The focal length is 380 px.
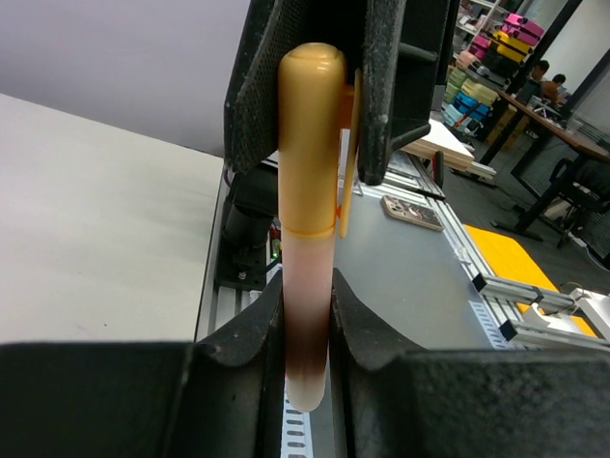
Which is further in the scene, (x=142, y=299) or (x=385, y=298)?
(x=385, y=298)

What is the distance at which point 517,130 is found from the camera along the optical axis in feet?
13.583

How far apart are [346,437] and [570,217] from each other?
4.629 metres

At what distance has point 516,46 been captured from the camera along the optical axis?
419.5 centimetres

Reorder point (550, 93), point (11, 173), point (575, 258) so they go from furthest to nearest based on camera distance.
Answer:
1. point (550, 93)
2. point (575, 258)
3. point (11, 173)

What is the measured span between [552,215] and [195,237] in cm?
432.3

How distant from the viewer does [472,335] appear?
24.07 inches

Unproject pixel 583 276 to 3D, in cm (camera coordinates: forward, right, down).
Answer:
(316.7, 238.1, 40.8)

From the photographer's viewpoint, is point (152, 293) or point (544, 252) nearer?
point (152, 293)

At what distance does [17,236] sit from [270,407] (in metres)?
0.479

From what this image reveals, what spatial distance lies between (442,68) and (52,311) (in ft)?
1.381

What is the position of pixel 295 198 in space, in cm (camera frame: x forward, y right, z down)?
(9.1, -0.2, -0.7)

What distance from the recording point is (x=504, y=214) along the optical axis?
3.575m

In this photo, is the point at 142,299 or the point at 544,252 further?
the point at 544,252

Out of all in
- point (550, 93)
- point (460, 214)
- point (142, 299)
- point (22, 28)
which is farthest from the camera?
point (550, 93)

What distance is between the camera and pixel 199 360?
42 millimetres

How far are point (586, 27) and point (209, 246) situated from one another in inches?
203.74

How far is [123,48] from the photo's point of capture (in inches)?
26.35

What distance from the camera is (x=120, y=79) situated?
2.301ft

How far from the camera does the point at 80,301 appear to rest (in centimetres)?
40.4

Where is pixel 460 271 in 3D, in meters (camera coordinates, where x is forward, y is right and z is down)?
(0.758, 0.315, 0.085)

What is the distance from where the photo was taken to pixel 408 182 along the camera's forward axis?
1.004m

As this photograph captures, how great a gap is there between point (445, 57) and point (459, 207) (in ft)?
11.171
